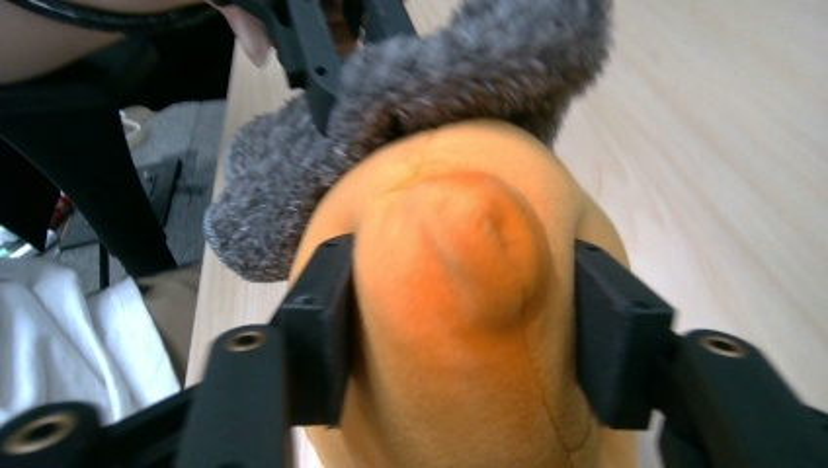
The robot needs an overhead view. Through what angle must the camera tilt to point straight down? 40 degrees
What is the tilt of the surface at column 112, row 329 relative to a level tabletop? 9 degrees
